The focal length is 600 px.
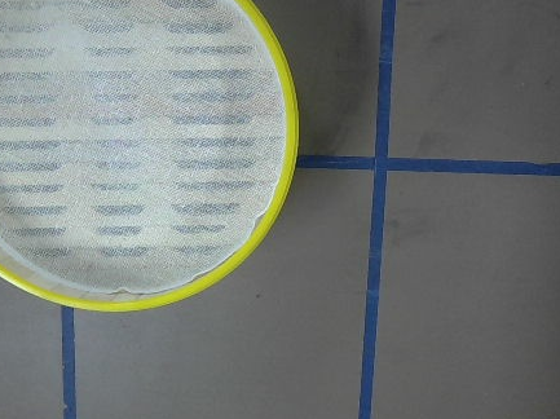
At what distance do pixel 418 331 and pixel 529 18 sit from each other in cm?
25.9

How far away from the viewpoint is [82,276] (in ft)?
1.284

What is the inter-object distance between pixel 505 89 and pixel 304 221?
185 millimetres

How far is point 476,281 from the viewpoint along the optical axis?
1.569 ft

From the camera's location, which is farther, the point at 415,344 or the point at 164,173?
the point at 415,344

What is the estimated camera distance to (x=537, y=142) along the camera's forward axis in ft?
1.508

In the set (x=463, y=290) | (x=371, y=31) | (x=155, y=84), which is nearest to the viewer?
(x=155, y=84)

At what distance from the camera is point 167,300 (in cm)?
38.2

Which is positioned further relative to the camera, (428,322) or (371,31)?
(428,322)

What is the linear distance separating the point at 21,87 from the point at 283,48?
0.185m

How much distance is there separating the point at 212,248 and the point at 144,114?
95 millimetres

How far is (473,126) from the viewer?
0.458 meters

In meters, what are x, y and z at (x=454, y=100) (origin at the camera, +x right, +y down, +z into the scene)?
(0.134, -0.084, 0.456)

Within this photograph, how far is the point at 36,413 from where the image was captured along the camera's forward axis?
1.653 feet

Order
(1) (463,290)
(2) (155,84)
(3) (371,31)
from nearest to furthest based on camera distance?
(2) (155,84) < (3) (371,31) < (1) (463,290)

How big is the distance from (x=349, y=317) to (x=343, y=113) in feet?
0.540

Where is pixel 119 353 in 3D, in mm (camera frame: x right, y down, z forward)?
(-131, 118, 494)

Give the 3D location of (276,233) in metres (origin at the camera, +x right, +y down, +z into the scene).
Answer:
(-0.003, 0.019, 0.475)

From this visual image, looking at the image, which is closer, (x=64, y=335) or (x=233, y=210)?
(x=233, y=210)

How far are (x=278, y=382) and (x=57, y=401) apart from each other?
184 millimetres

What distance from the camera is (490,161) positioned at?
0.463 m

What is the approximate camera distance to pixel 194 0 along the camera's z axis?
35.8 centimetres

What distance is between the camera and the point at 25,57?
1.206 feet
